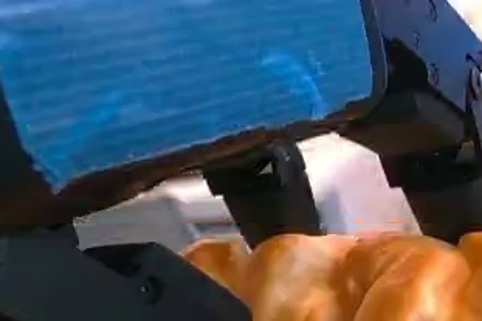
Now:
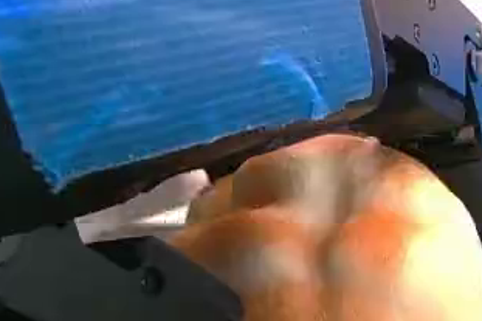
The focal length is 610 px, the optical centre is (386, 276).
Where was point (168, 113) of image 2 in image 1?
on the gripper
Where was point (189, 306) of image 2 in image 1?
on the gripper
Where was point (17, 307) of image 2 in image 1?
on the gripper
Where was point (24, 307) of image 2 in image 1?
on the gripper
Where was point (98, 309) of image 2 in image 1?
on the gripper
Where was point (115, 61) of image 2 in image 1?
on the gripper
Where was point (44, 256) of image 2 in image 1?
on the gripper
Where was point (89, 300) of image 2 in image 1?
on the gripper
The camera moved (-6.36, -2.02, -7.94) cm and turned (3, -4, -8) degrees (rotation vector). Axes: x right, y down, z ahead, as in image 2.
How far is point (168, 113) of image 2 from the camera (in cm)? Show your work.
Same point in image 1: it moves with the camera, so can't triangulate
Depth by eye ≈ 6.0 cm
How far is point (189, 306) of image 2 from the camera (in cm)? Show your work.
Same point in image 1: it moves with the camera, so can't triangulate
Depth by eye ≈ 8.9 cm
